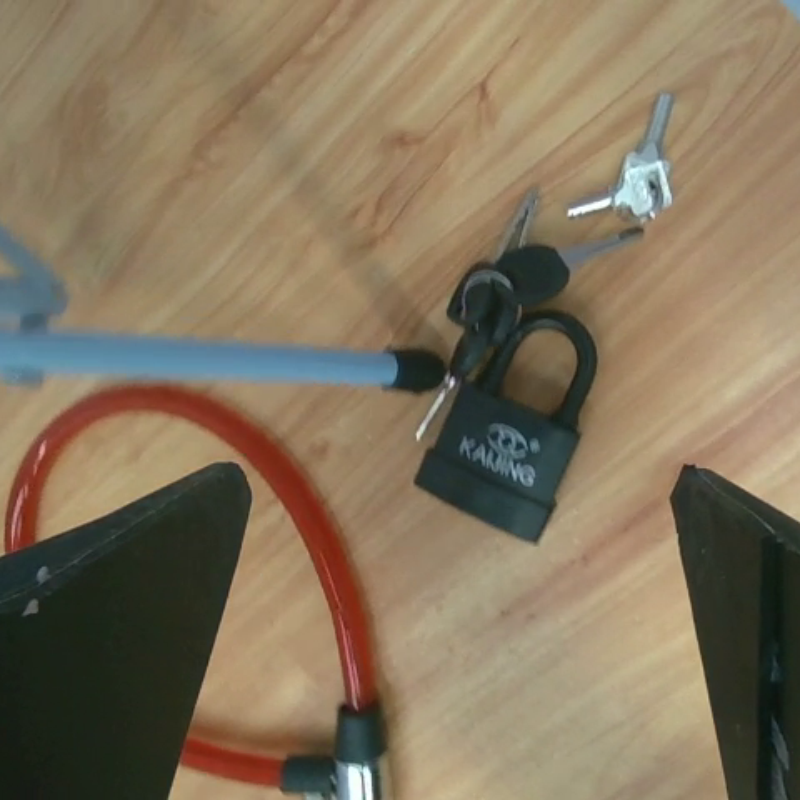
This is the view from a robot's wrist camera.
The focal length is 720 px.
If the arm on the image's right takes whichever of the two is further right, which does it take, the small silver key @ (x=640, y=195) or the padlock?
Answer: The small silver key.
If the small silver key @ (x=640, y=195) were shoved to the left across the picture, would it head toward the edge or the middle?
Answer: The middle.
If a gradient fades the image to black at its bottom edge, which of the small silver key @ (x=640, y=195) or the padlock would be dimmed more?
Answer: The padlock.
